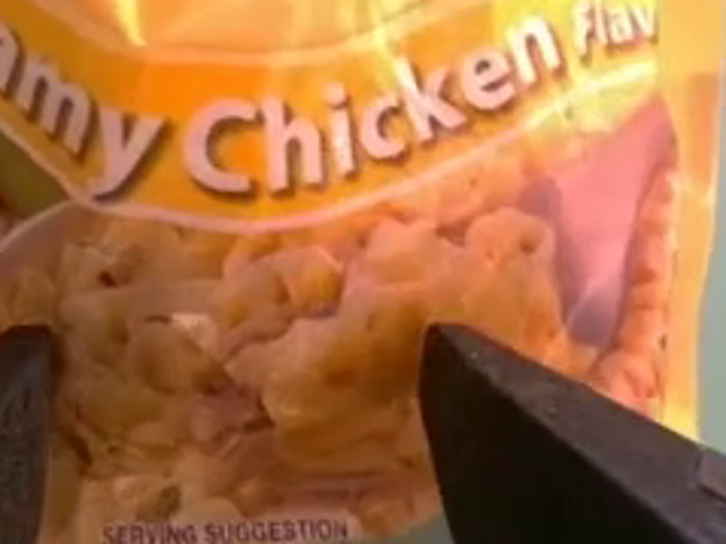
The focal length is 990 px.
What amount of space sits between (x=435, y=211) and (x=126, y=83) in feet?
0.116

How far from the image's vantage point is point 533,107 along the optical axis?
0.111m

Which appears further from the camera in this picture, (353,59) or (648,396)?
(648,396)

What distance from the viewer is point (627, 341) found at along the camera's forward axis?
12.2 cm

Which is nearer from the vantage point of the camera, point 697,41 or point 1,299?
point 1,299

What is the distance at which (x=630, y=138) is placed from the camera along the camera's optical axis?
0.118m

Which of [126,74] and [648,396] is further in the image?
[648,396]

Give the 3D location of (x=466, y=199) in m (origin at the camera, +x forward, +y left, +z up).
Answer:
(0.110, -0.010, 0.008)

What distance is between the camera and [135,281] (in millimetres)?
101

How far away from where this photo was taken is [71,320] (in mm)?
101

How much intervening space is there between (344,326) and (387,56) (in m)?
0.028

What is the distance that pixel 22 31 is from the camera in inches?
3.64

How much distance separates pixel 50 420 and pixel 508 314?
0.166 feet

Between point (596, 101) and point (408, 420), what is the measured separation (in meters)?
0.040

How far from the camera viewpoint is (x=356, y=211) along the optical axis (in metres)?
0.106

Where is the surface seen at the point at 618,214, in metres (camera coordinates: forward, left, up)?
(0.118, -0.028, 0.007)

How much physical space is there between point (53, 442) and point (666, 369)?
7.3cm

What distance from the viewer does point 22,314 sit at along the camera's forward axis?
0.100 m

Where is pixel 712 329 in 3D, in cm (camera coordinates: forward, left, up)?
(17.7, -5.5, -0.9)

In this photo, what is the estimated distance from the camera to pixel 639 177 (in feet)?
0.393
